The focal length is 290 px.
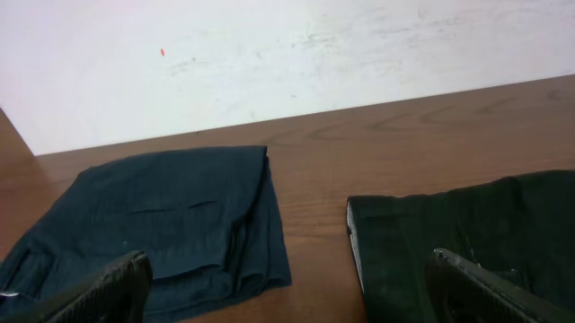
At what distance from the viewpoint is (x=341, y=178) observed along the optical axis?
40.5 cm

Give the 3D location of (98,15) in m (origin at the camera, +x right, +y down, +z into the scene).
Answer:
(-0.324, -0.247, 0.488)

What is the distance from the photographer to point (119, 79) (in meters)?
0.545

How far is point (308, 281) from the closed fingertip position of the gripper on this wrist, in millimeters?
196

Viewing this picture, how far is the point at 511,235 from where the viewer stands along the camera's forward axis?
27.3 centimetres

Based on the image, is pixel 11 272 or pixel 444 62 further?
pixel 444 62

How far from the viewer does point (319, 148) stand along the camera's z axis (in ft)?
1.578

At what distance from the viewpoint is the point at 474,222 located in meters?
0.287

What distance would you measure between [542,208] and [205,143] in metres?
0.500

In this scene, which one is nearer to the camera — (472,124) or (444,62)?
(472,124)

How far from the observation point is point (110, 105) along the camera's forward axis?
0.571 metres

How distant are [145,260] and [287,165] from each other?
0.362 m

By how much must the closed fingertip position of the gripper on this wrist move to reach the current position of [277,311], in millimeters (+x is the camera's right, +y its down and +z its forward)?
(-10, 97, 158)

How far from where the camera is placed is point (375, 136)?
19.34 inches

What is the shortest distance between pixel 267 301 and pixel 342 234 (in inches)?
4.18

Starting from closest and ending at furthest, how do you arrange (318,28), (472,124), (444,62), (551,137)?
(551,137)
(472,124)
(318,28)
(444,62)

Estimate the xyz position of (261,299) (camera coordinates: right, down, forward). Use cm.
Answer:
(-2.6, 12.6, 26.5)

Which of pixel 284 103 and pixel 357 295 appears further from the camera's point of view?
pixel 284 103

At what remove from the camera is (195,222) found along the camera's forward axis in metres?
0.294

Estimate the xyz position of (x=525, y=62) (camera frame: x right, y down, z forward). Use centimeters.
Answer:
(46.6, -19.7, 57.2)

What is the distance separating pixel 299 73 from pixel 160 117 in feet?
0.962

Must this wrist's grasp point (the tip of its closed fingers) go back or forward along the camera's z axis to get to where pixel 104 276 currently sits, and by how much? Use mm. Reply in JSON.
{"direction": "back", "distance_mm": 22}

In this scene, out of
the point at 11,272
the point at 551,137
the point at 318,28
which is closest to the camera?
the point at 11,272

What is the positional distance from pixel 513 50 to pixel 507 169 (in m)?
0.330

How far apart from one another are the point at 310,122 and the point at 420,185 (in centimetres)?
26.1

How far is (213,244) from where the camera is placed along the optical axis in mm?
264

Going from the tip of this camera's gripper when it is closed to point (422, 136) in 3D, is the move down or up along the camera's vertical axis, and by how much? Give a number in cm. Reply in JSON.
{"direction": "up", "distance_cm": 7.4}
